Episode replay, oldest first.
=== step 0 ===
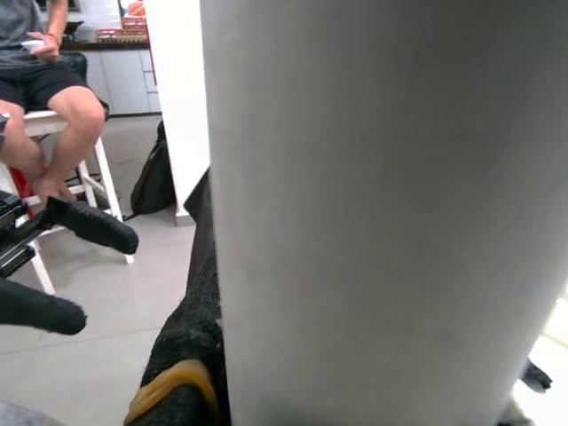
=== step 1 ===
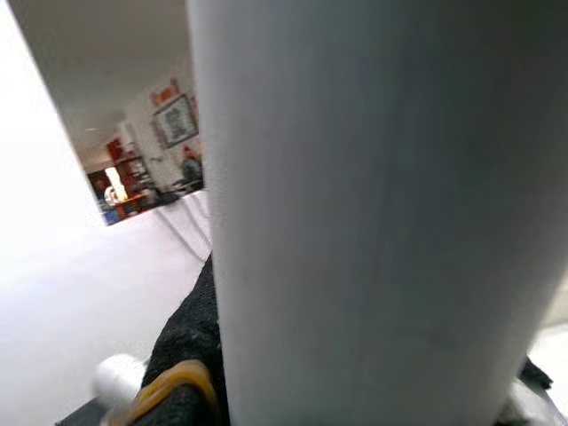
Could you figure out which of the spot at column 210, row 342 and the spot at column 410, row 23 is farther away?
The spot at column 210, row 342.
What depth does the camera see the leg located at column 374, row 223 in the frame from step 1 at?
Approx. 5.2 centimetres.
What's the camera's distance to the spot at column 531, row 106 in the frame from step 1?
Approx. 4.9 centimetres.
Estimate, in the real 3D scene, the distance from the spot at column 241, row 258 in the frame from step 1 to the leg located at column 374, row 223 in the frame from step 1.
Approx. 2.4 centimetres.
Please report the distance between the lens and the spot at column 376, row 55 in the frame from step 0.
Approx. 4.7 centimetres.
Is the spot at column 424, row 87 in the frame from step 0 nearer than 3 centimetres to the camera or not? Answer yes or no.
No.
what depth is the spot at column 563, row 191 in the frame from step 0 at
Approx. 5.0 centimetres.
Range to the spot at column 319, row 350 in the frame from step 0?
Approx. 6.0 centimetres.
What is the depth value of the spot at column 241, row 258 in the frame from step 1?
Approx. 6.2 centimetres.
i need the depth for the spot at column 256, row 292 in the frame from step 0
Approx. 6.1 centimetres.
